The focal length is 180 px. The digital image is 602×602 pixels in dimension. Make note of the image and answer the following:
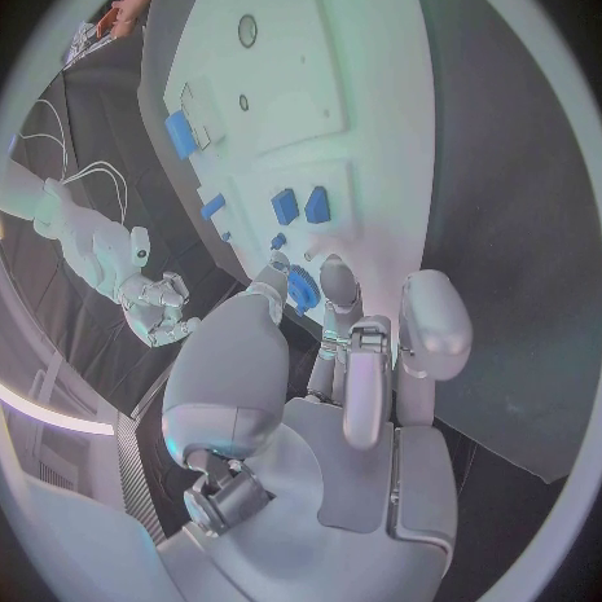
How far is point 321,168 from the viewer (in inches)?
4.35

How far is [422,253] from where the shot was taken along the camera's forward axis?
0.102 metres

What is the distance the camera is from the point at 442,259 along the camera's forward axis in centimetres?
9.8

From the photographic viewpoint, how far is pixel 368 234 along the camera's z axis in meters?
0.127

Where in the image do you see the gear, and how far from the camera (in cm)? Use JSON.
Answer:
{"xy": [302, 290], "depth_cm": 23.4}

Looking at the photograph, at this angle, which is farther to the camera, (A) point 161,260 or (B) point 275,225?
(A) point 161,260

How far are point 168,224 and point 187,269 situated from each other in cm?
30.7

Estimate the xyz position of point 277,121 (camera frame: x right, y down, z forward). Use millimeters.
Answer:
(-17, -108, 105)

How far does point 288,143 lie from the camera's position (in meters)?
0.113

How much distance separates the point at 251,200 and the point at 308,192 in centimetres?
10.8

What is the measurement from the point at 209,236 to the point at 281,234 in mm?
419

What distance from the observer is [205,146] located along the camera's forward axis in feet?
0.532

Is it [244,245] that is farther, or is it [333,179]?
[244,245]

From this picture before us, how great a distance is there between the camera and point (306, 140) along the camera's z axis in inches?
4.29

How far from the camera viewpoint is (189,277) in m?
1.150

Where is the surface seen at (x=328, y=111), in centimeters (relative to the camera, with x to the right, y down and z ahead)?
(1.6, -8.9, 8.0)

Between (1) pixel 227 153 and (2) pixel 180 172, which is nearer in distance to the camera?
(1) pixel 227 153

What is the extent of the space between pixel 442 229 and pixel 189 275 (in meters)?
1.402
